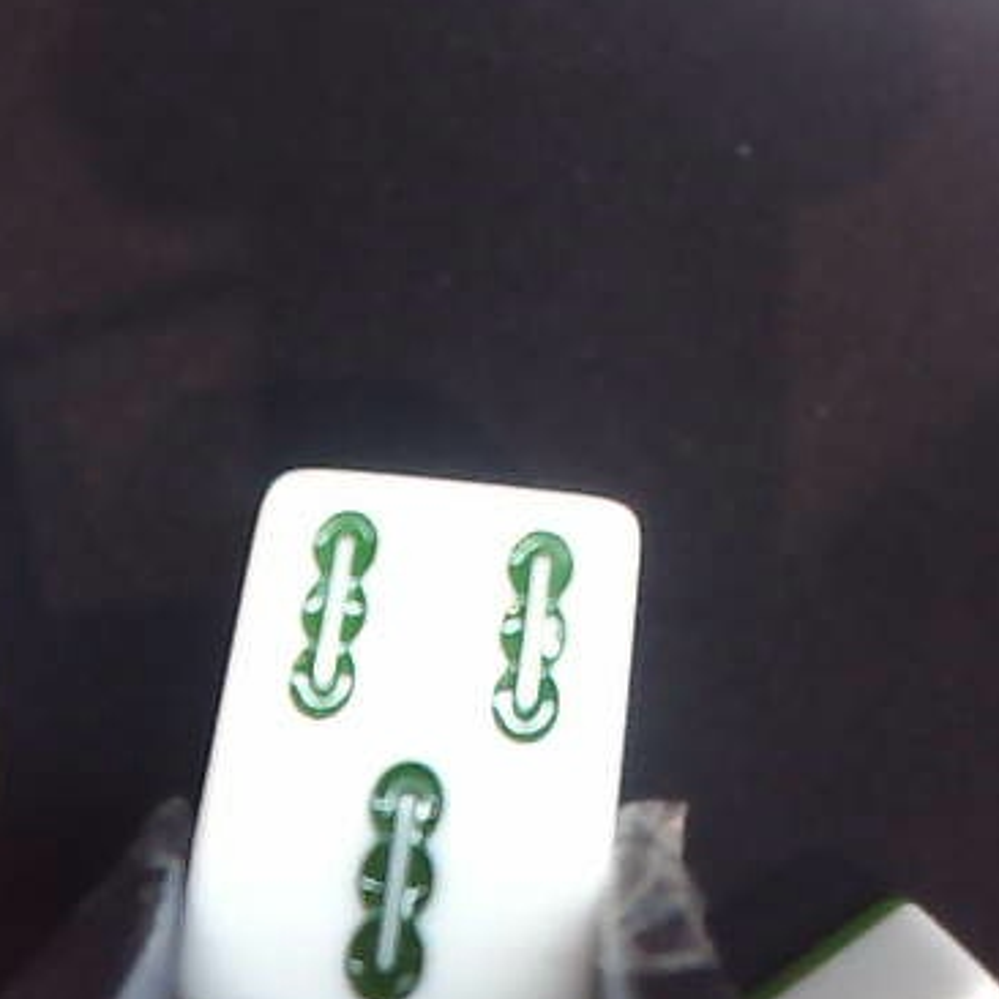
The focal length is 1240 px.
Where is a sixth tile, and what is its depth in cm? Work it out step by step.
Location: (418, 749)
Opposite edges: (212, 741), (617, 783)
Span in the image = √((617 - 212)² + (783 - 741)²) = 407 px
Physical span ≈ 3.2 cm
Depth = focal length · physical span / span in the image = 1240 · 3.2 / 407 = 9.7 cm
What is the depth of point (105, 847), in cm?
12.5
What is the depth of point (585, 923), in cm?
9.4
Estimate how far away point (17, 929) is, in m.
0.123
